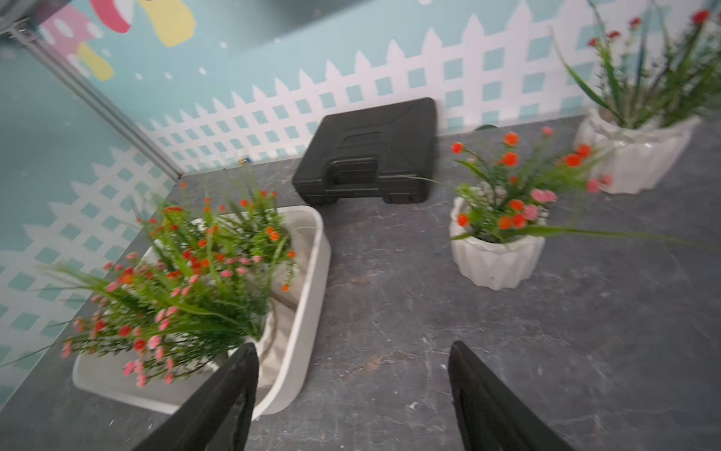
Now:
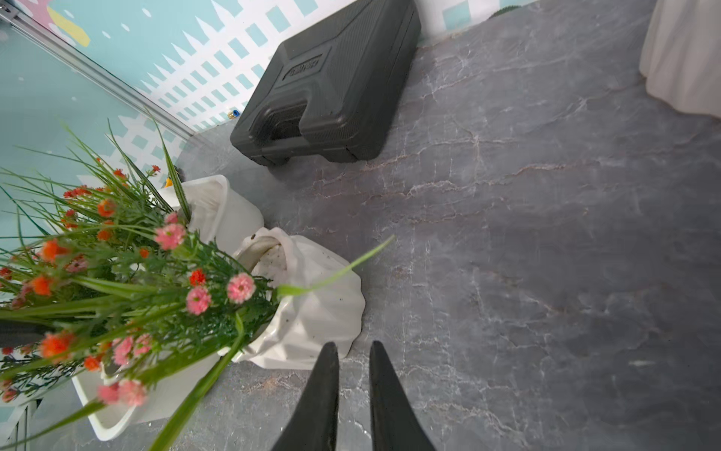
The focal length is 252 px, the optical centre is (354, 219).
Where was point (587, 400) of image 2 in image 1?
[590, 315]
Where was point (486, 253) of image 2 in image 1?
hidden
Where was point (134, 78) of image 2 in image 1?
[142, 115]
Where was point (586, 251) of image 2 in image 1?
[569, 249]
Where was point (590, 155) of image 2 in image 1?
[558, 205]
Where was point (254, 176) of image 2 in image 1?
hidden
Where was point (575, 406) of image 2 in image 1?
[586, 319]
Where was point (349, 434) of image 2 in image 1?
hidden
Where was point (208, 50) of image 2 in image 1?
[249, 108]
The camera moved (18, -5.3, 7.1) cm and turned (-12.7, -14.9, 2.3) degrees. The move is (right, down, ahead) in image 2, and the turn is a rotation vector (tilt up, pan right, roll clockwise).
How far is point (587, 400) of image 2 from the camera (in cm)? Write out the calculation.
Same point in image 1: (590, 315)
Lens distortion: small, but non-square pixels can throw off triangulation
Depth: about 12.0 cm
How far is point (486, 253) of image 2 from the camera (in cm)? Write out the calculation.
Same point in image 1: hidden, so can't triangulate
Depth: about 17.1 cm
